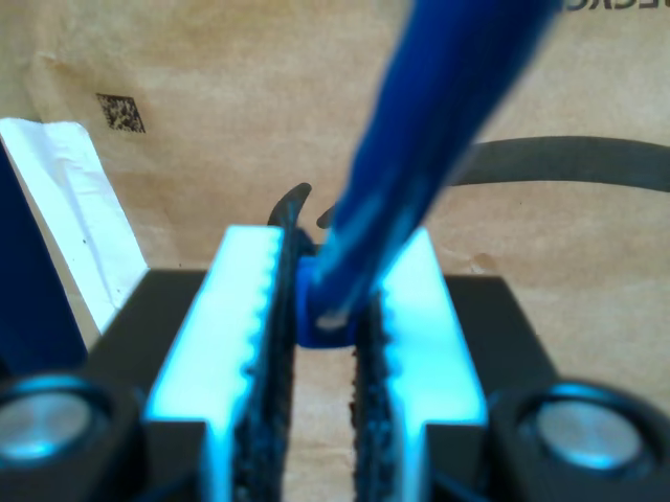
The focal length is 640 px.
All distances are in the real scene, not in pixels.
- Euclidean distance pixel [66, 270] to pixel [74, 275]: 6 mm
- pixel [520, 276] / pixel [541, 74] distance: 115 mm
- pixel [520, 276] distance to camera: 348 mm
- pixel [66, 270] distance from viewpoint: 356 mm
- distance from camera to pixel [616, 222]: 321 mm
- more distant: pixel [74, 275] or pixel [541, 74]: pixel [74, 275]
